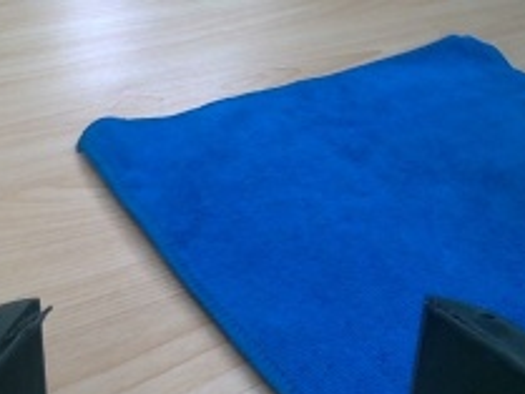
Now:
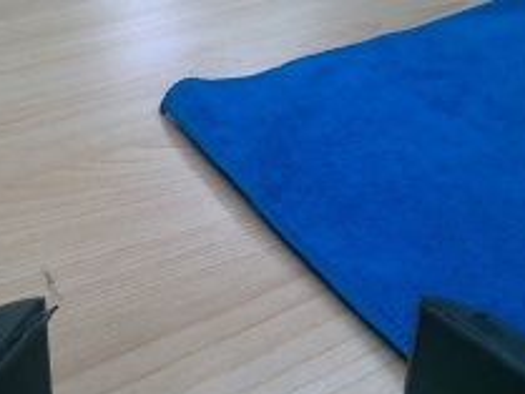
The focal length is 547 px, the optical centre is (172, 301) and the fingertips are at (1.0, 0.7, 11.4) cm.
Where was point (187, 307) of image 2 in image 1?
[86, 357]
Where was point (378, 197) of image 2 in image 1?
[282, 245]
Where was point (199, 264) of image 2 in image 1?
[102, 312]
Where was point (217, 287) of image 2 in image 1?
[118, 336]
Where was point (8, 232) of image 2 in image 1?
out of view
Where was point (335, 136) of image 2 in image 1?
[246, 182]
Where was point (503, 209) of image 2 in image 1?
[398, 261]
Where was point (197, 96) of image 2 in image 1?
[113, 136]
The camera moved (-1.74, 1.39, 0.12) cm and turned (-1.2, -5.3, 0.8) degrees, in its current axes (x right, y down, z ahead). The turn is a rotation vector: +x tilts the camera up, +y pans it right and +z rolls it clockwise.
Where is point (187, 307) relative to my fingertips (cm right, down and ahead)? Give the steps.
Match in image 1: (86, 357)
Lens distortion: small
With the camera's turn undone = (86, 357) rotated by (1.2, 5.3, -0.8) degrees = (138, 346)
Disparity in x = 138 - 187 = -49 px
Pixels from centre = 138 - 172 = -34 px
Depth = (focal length * move right - pixels from centre * move ahead) / disparity = (547 * (-1.74) - (-34) * 0.12) / (-49) = (-951.78 - (-4.08)) / (-49) = -947.7 / (-49) = 19.3 cm
Right of the camera = (x - centre x) * depth / focal length = (187 - 172) * 19.3 / 547 = 0.5 cm
Down from the camera = (y - centre y) * depth / focal length = (307 - 301) * 19.3 / 547 = 0.2 cm
Offset = (right, down, depth) - fingertips = (0.5, 0.2, 19.3) - (1.0, 0.7, 11.4) = (-0.5, -0.5, 7.9) cm
Between the fingers? no
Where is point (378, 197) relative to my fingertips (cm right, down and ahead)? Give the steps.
Match in image 1: (282, 245)
Lens distortion: small
With the camera's turn undone = (282, 245) rotated by (1.2, 5.3, -0.8) degrees = (335, 230)
Disparity in x = 335 - 378 = -43 px
Pixels from centre = 335 - 172 = 163 px
Depth = (focal length * move right - pixels from centre * move ahead) / disparity = (547 * (-1.74) - 163 * 0.12) / (-43) = (-951.78 - 19.56) / (-43) = -971.34 / (-43) = 22.6 cm
Right of the camera = (x - centre x) * depth / focal length = (378 - 172) * 22.6 / 547 = 8.5 cm
Down from the camera = (y - centre y) * depth / focal length = (197 - 301) * 22.6 / 547 = -4.3 cm
Offset = (right, down, depth) - fingertips = (8.5, -4.3, 22.6) - (1.0, 0.7, 11.4) = (7.5, -5.0, 11.2) cm
Between the fingers? no
